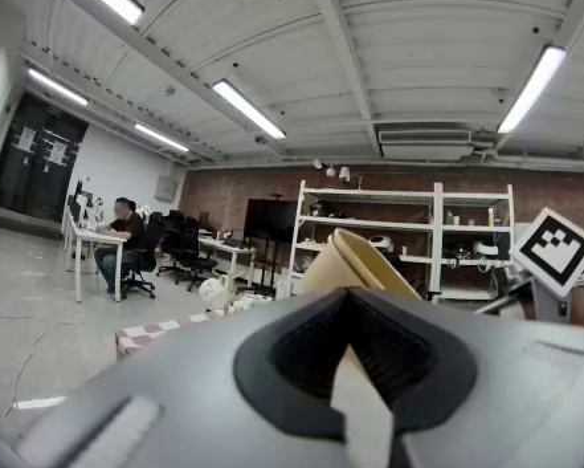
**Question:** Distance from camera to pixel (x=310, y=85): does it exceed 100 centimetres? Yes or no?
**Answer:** Yes.

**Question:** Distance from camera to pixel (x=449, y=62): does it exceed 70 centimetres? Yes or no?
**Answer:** Yes.

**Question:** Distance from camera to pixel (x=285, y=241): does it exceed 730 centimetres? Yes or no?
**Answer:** No.

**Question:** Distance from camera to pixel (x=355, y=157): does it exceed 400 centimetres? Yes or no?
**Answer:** No.

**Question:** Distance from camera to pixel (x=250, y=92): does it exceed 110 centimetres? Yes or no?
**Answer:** Yes.

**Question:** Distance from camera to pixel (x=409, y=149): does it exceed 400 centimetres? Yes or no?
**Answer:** No.

